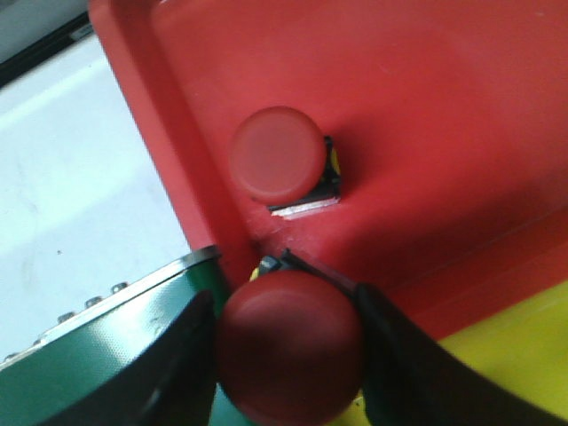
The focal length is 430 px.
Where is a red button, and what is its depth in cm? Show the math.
Position in the image: (279, 153)
Edge pixels: (278, 106), (278, 204)
Span in the image = 204 - 106 = 98 px
Physical span ≈ 3.5 cm
Depth = focal length * physical span / span in the image = 430 * 3.5 / 98 = 15.4 cm
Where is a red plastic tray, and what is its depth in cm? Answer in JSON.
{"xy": [438, 97], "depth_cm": 21.6}
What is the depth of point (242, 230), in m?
0.223
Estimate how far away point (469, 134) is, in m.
0.211
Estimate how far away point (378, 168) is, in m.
0.216
